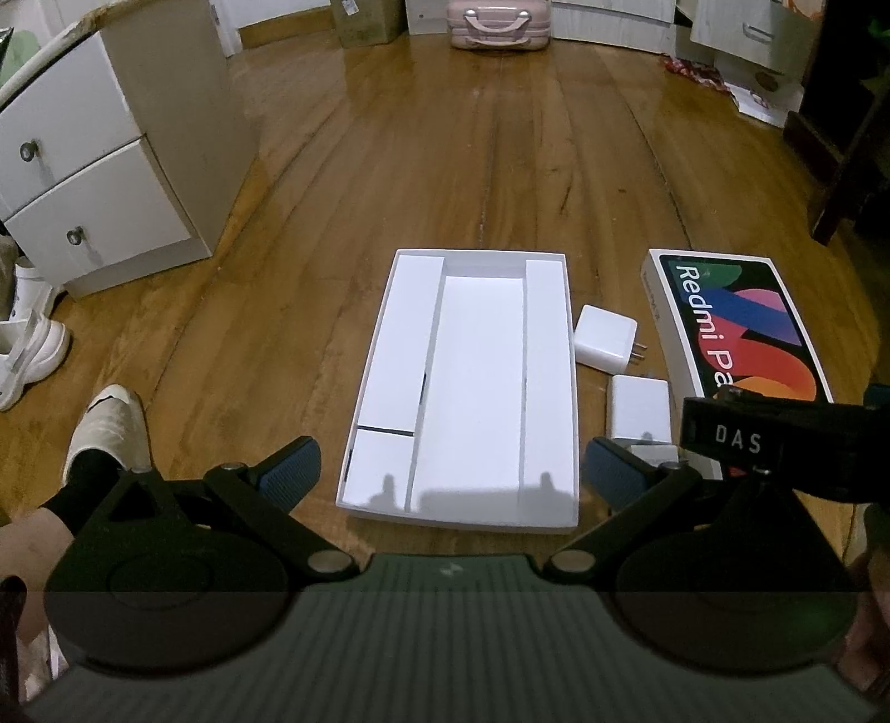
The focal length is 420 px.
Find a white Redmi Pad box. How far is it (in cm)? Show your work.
Position in the image: (465, 427)
Edge pixels: (361, 383), (575, 393)
Span in the image = √((575 - 361)² + (393 - 383)²) = 214 px
Physical span ≈ 17.3 cm
Depth = focal length × physical span / span in the image = 420 × 17.3 / 214 = 34.0 cm
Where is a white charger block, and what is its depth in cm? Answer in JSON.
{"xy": [638, 400], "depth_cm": 31.7}
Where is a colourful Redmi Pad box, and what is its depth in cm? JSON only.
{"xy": [727, 320], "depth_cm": 33.8}
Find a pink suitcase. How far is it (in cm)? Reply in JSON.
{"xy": [517, 23], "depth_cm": 77.5}
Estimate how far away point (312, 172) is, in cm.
57.9
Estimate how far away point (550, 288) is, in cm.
38.1
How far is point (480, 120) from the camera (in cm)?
64.1
